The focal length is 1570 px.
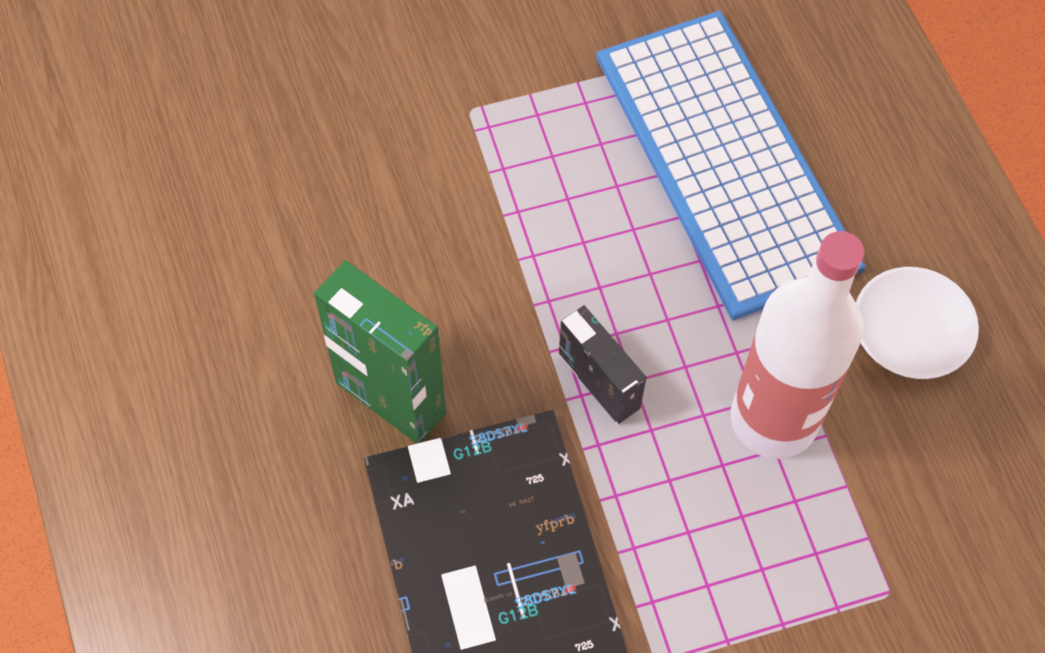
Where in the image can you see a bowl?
(917, 322)

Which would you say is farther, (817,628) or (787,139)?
(787,139)

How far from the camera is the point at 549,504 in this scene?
1.294 m

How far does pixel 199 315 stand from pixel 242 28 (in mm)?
308

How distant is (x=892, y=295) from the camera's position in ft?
4.562

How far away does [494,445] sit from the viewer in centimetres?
131.6

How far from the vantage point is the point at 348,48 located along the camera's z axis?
1507 millimetres

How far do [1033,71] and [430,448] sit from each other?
139.4 cm

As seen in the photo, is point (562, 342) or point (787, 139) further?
point (787, 139)

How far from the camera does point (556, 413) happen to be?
1346mm

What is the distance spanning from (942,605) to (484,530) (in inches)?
14.83

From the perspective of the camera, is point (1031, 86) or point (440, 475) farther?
point (1031, 86)

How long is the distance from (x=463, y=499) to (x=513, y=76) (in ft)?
1.417

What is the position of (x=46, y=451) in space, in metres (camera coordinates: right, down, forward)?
(-0.401, 0.106, 1.328)

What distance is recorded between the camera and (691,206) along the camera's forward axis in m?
1.415

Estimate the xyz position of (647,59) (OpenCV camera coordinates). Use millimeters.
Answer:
(118, -251, 1483)

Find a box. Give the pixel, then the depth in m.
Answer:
(382, 351), 1.196 m

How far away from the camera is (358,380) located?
1.302 m

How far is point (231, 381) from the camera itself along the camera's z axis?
53.41 inches
